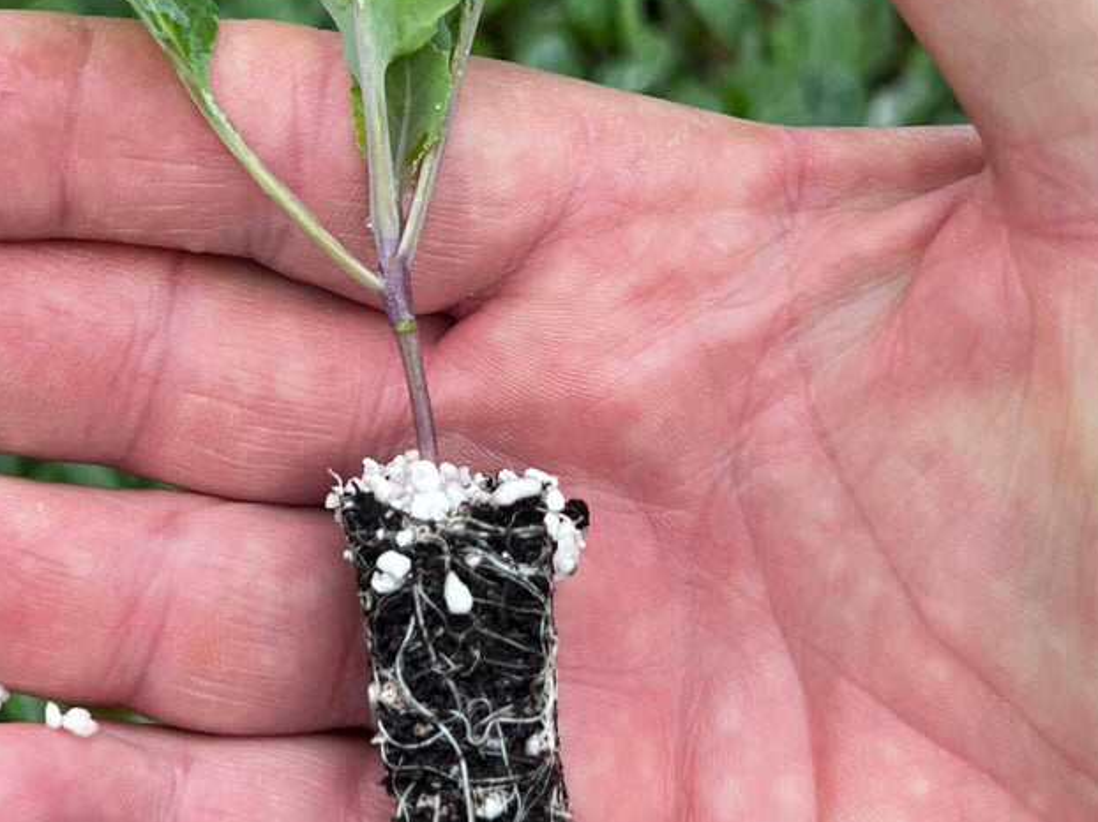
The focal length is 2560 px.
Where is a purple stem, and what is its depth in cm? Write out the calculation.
Pixel: (406, 343)
Edge pixels: (383, 240), (431, 463)
Apparent span = √((431 − 383)² + (463 − 240)²) = 228 px
Physical span ≈ 2.3 cm
Distance = focal length × physical span ÷ apparent span = 2560 × 2.3 ÷ 228 = 25.8 cm
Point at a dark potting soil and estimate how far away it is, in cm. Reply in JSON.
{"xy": [479, 789], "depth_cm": 24.5}
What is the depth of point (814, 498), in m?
0.262
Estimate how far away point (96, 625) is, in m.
0.264
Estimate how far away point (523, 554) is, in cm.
24.7
